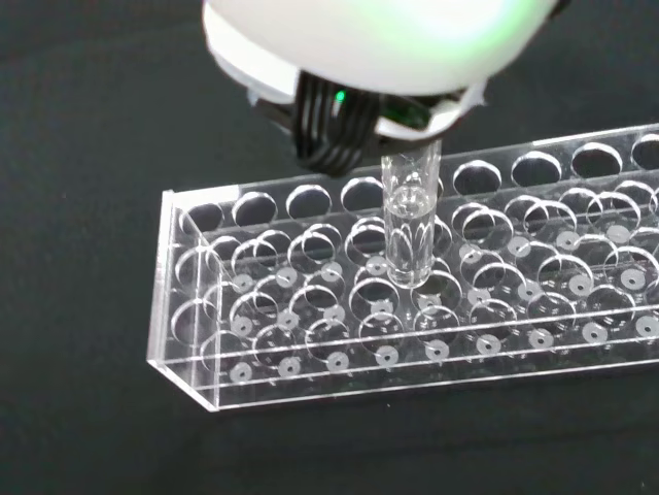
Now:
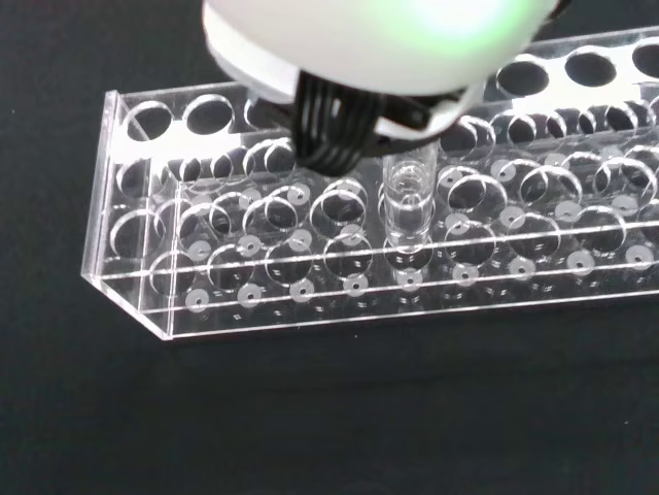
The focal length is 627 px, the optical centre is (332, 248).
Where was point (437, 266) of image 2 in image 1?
[462, 338]
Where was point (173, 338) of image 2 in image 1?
[219, 410]
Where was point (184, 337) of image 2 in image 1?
[229, 409]
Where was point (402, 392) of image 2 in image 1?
[434, 459]
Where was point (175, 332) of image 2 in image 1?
[221, 404]
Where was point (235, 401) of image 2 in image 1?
[279, 469]
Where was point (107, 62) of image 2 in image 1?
[151, 149]
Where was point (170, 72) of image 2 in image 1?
[209, 158]
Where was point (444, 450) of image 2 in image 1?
out of view
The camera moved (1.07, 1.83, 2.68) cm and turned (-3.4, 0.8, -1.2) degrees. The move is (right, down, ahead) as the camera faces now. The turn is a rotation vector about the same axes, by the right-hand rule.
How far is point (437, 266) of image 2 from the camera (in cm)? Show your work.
In image 1: (462, 338)
Lens distortion: small
Corrected for the turn = (462, 338) rotated by (3.4, -0.8, 1.2) degrees = (451, 303)
Disparity in y = 303 − 266 = 37 px
Pixels from centre = 303 − 248 = 55 px
Depth = (focal length × move down − pixels from centre × move ahead) / disparity = (627 × 1.83 − 55 × 2.68) / 37 = (1147.41 − 147.4) / 37 = 1000.01 / 37 = 27.0 cm
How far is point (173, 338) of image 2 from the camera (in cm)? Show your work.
In image 1: (219, 410)
Lens distortion: small
Corrected for the turn = (219, 410) rotated by (3.4, -0.8, 1.2) degrees = (209, 369)
Disparity in x = 209 − 173 = 36 px
Pixels from centre = 209 − 332 = -123 px
Depth = (focal length × move right − pixels from centre × move ahead) / disparity = (627 × 1.07 − (-123) × 2.68) / 36 = (670.89 − (-329.64)) / 36 = 1000.53 / 36 = 27.8 cm
